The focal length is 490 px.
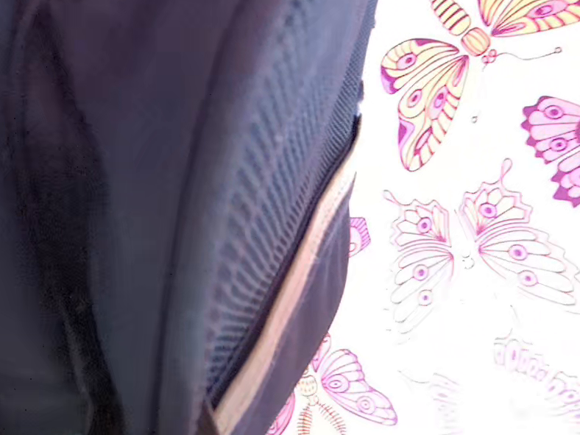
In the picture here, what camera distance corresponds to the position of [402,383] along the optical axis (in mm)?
811

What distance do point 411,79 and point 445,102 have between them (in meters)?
0.05

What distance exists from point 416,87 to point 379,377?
39.0cm

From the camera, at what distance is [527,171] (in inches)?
29.71

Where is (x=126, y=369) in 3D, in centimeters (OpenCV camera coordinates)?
(-2.5, 2.1, 7.4)

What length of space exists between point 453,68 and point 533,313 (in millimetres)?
316

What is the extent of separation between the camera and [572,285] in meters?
0.77

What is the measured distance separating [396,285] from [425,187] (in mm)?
136

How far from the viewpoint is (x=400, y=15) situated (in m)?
0.73

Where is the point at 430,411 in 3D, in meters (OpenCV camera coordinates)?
(0.175, 0.241, 0.813)

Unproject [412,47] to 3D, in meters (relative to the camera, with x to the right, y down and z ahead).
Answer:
(0.164, -0.227, 0.740)

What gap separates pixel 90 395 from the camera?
3.23 inches

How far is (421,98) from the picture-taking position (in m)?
0.75

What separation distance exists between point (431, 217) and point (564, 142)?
0.18 m

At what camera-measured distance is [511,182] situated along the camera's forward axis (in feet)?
2.49

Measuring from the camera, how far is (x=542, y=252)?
30.29 inches

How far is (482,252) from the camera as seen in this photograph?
775mm
